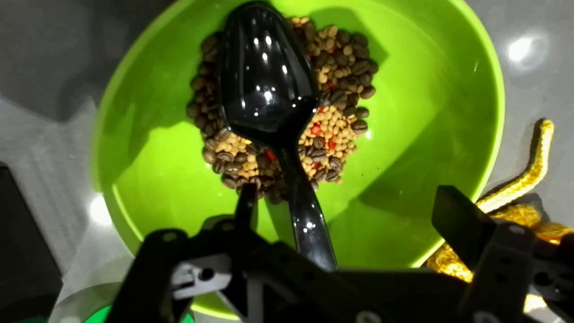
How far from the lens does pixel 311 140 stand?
8.77 inches

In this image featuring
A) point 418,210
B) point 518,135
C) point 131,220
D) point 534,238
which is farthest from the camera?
point 518,135

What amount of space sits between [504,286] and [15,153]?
251 mm

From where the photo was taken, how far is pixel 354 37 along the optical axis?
0.188 m

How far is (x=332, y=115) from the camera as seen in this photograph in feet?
0.719

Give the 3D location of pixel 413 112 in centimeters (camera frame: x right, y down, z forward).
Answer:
(7.7, -3.0, 20.0)

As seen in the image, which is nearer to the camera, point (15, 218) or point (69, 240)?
point (15, 218)

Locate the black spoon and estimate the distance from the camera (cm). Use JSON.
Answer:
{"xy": [269, 85], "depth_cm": 17.1}

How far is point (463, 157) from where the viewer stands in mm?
179

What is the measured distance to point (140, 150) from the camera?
159mm

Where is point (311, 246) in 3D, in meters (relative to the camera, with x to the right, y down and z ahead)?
(0.013, 0.045, 0.175)

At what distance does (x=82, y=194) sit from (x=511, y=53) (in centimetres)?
32.0

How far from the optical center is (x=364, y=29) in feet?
0.596

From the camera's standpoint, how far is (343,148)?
0.762ft

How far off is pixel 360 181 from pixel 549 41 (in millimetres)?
175

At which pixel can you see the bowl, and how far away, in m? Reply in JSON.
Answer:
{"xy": [431, 90], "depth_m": 0.183}

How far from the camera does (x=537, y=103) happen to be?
10.66 inches

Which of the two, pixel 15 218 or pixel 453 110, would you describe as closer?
pixel 453 110
